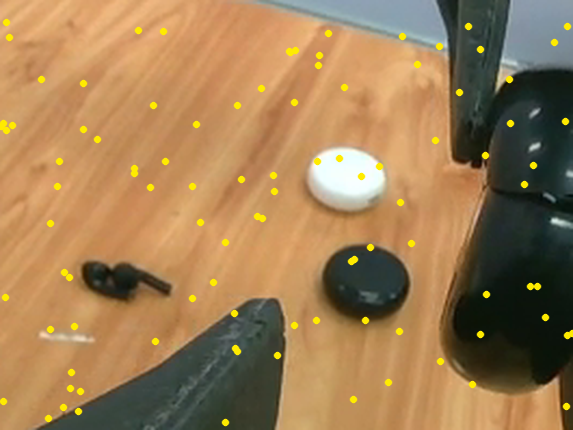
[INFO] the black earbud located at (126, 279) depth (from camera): 46.1 cm
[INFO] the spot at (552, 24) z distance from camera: 75.6 cm
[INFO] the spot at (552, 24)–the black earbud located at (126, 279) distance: 48.8 cm
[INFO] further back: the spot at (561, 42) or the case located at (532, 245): the spot at (561, 42)
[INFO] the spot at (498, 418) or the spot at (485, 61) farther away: the spot at (498, 418)
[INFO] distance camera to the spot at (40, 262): 47.6 cm
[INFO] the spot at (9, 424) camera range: 39.9 cm
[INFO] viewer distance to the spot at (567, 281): 10.6 cm
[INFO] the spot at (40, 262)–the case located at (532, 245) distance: 40.4 cm
